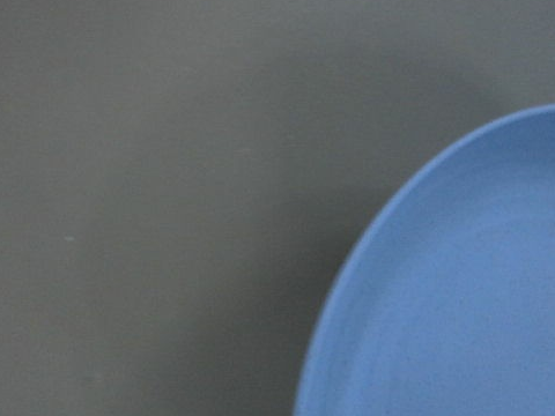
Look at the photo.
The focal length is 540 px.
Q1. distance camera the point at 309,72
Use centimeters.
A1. ~21 cm

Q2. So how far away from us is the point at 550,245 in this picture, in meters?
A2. ~0.21 m

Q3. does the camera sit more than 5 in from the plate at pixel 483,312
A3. Yes

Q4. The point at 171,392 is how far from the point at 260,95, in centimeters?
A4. ~12 cm

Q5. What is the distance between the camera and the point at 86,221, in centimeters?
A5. ~19 cm

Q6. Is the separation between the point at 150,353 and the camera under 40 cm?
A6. Yes

